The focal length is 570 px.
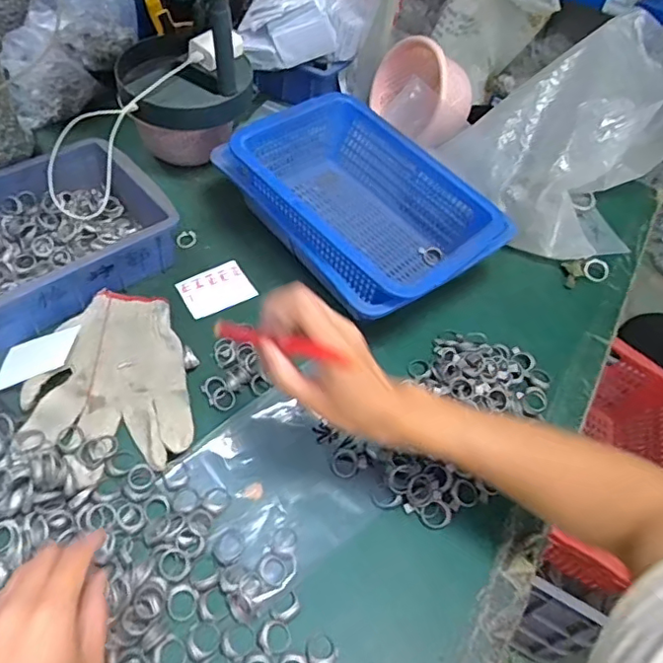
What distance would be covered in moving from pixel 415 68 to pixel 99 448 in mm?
605

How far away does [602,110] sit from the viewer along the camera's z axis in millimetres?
672

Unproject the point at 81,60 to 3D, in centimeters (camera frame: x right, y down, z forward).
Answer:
(-36.3, -39.3, 77.9)

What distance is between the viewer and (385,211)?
68.8cm

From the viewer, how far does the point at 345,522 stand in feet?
1.57

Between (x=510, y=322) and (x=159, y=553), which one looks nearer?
(x=159, y=553)

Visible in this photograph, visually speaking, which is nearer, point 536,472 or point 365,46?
point 536,472

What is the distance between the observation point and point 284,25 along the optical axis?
0.74 metres

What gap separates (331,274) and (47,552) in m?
0.33

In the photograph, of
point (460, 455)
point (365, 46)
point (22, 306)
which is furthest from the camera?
point (365, 46)

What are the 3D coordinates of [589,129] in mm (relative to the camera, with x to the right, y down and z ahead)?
(305, -240, 660)

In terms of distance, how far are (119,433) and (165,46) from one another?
51.2cm

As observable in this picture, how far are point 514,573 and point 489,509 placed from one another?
5.0 centimetres

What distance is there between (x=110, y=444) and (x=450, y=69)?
60.7 cm

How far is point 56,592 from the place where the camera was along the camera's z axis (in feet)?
1.00

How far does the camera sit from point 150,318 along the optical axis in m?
0.56

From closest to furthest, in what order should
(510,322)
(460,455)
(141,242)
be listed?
(460,455), (141,242), (510,322)

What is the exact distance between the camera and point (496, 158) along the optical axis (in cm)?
69.1

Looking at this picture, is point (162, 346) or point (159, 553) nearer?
point (159, 553)

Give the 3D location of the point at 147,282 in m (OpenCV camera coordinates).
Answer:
(-0.200, -0.054, 0.607)

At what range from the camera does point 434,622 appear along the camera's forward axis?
1.472 feet

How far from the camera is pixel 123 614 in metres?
0.41

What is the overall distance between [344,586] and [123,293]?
1.146 ft
